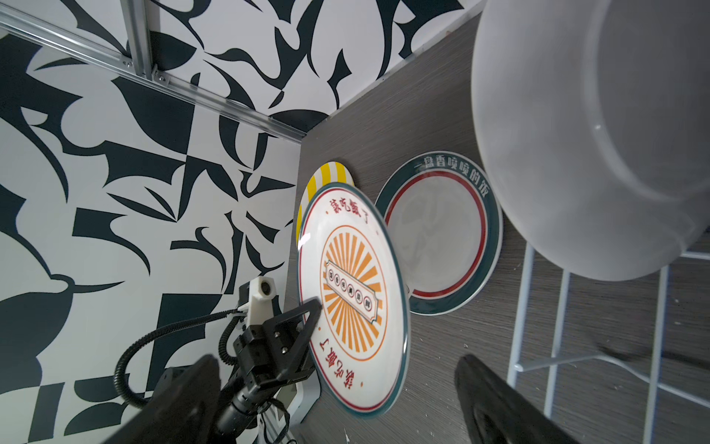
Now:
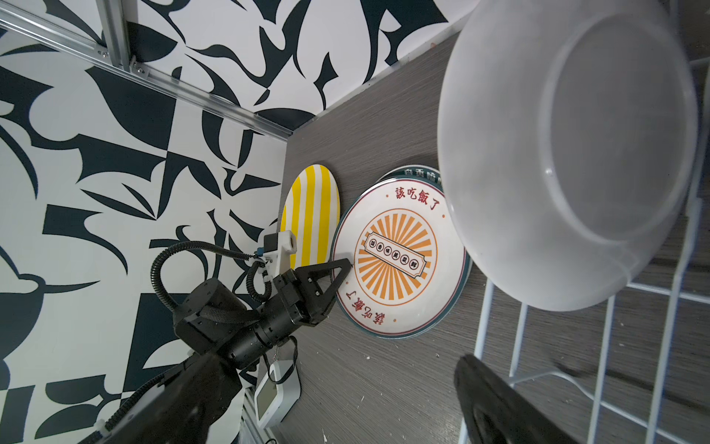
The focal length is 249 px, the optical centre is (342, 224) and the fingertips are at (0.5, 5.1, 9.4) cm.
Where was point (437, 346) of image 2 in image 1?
[465, 336]
